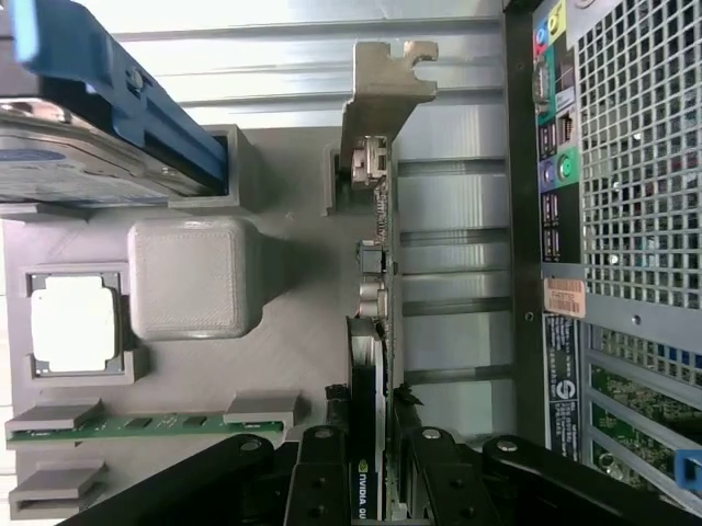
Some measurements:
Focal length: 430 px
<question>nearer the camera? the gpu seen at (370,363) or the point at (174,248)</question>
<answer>the point at (174,248)</answer>
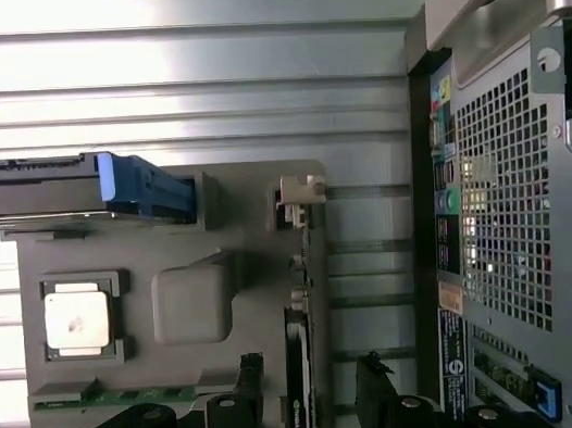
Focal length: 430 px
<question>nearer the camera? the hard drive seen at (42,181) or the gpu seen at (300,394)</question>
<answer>the hard drive</answer>
